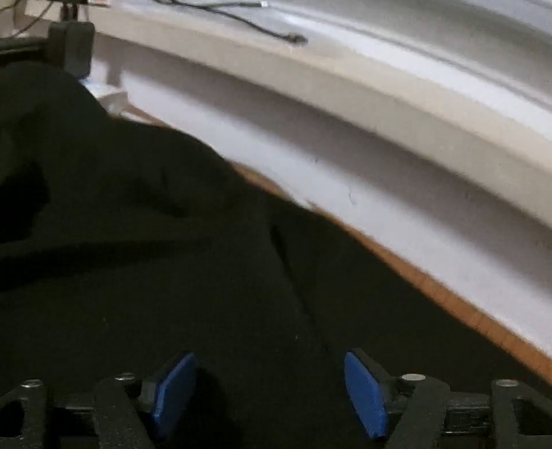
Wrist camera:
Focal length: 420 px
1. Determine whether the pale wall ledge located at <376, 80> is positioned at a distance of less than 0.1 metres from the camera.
no
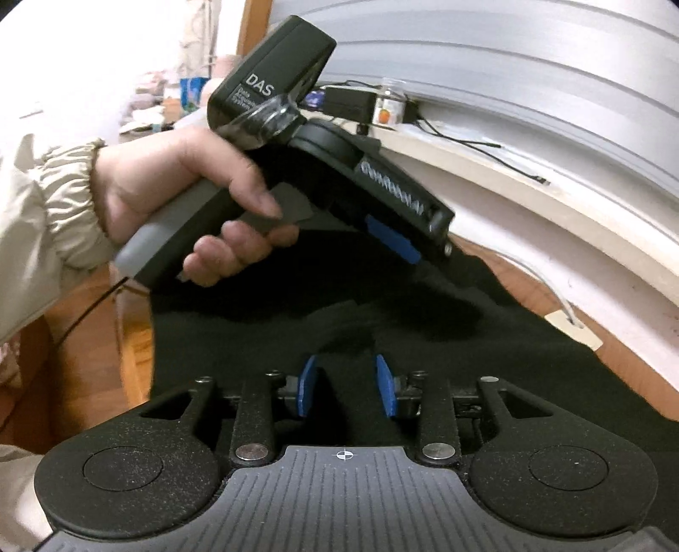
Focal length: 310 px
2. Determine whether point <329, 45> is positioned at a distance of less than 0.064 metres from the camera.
no
